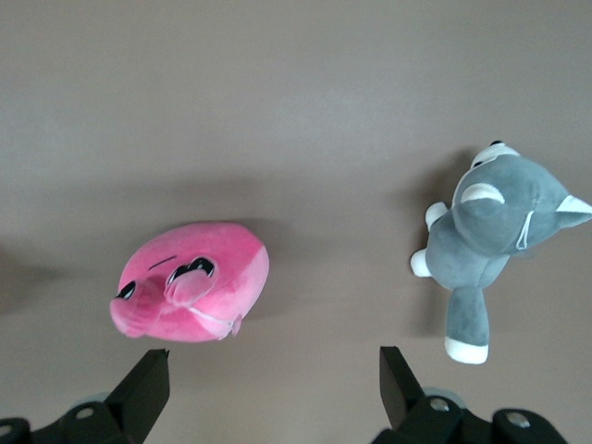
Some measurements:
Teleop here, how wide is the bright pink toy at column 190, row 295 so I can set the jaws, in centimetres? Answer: 16.3
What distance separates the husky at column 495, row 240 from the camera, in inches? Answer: 15.5
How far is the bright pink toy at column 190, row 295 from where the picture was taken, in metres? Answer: 0.334
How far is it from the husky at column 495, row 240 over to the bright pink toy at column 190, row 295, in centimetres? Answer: 32.8
